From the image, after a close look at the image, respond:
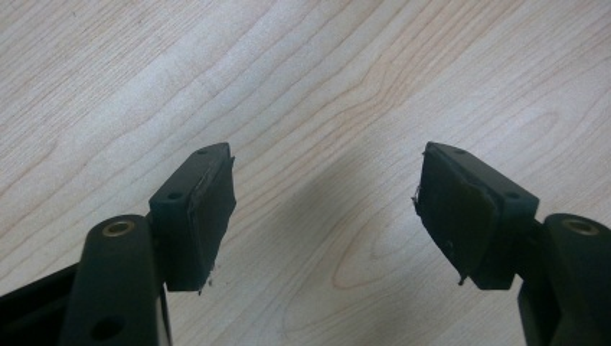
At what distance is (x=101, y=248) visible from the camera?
66mm

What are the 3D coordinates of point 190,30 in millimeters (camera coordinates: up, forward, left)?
(65, 143, 53)

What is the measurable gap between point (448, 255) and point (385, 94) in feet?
0.26

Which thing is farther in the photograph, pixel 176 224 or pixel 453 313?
pixel 453 313

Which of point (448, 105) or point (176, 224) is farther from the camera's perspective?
point (448, 105)

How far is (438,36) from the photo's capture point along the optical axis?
0.14m

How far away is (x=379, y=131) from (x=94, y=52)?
0.446ft

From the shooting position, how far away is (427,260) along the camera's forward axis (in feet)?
0.46

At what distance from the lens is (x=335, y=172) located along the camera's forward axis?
14.1 centimetres

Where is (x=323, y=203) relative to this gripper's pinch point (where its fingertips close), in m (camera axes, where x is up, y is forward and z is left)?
(-0.012, 0.030, 0.002)

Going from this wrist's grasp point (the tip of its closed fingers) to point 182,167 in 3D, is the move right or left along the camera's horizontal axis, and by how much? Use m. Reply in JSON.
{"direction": "left", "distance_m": 0.046}

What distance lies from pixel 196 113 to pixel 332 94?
0.204 feet

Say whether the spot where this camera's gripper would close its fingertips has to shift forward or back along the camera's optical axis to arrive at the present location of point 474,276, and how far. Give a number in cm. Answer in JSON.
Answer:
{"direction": "back", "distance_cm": 3.3}

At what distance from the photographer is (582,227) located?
0.228ft

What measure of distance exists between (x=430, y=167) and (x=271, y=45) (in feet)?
0.29

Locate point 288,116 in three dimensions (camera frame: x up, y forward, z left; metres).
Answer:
(0.026, 0.142, 0.008)

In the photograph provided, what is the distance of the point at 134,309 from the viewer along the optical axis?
5.2 cm

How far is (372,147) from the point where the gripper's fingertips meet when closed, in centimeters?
3.8

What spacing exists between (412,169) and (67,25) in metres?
0.17

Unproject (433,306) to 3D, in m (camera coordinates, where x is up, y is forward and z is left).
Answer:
(-0.060, 0.140, -0.057)

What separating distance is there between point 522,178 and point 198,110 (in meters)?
0.15

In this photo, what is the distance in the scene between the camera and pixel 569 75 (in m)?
0.14

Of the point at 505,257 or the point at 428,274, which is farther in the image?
the point at 428,274

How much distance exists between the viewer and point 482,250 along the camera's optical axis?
76 millimetres

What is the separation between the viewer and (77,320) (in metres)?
0.05
